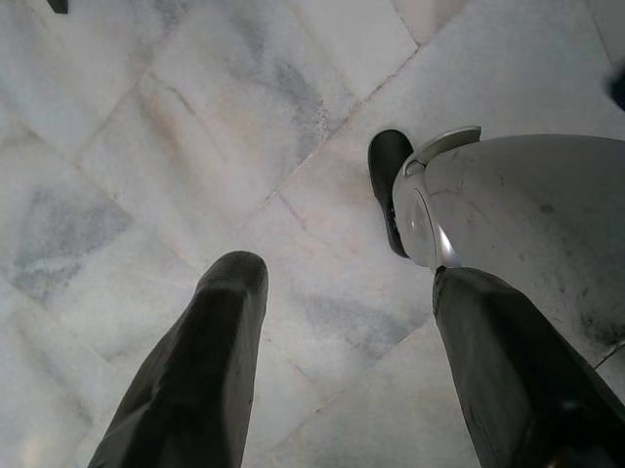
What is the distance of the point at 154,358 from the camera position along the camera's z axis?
64 mm

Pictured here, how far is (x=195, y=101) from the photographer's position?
625 millimetres

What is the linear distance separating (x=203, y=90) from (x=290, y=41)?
0.505ft

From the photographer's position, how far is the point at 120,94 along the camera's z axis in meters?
0.64

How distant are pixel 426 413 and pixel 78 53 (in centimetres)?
83.0

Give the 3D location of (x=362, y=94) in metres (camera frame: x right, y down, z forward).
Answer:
(0.069, -0.209, 0.595)

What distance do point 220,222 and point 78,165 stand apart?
262 millimetres

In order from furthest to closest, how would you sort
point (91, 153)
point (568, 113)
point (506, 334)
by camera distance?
point (91, 153), point (568, 113), point (506, 334)

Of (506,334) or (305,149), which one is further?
(305,149)

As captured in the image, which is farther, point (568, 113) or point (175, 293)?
point (175, 293)

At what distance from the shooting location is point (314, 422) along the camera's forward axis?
27.93 inches

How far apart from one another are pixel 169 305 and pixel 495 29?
673mm

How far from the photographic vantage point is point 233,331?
6.7 cm

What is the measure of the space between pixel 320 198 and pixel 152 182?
0.921 ft

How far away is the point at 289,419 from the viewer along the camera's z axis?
2.337 ft

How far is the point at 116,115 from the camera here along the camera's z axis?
0.64 metres

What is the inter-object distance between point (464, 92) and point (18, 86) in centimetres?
71.3

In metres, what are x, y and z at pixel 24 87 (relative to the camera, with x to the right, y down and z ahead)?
(-0.481, -0.241, 0.650)

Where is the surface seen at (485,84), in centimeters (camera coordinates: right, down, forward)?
(24.5, -21.7, 57.4)

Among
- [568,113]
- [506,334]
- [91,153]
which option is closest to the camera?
[506,334]

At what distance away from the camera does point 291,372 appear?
0.70 metres

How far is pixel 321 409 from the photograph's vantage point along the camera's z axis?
0.70 m

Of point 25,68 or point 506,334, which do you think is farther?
point 25,68
